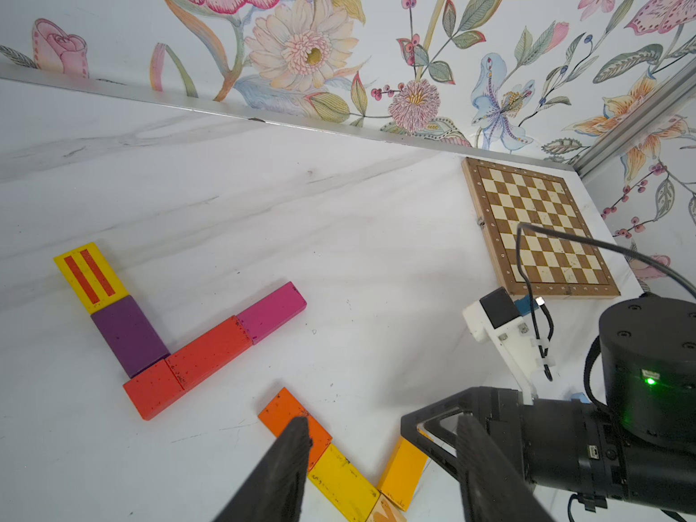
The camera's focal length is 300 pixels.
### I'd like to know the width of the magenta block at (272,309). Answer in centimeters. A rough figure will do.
3 centimeters

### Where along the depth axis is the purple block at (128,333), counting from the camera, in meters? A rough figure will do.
0.24 meters

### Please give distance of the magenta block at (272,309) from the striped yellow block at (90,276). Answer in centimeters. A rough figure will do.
15 centimeters

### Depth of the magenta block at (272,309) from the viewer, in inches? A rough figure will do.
11 inches

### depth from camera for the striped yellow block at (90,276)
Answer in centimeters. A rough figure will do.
25 centimeters

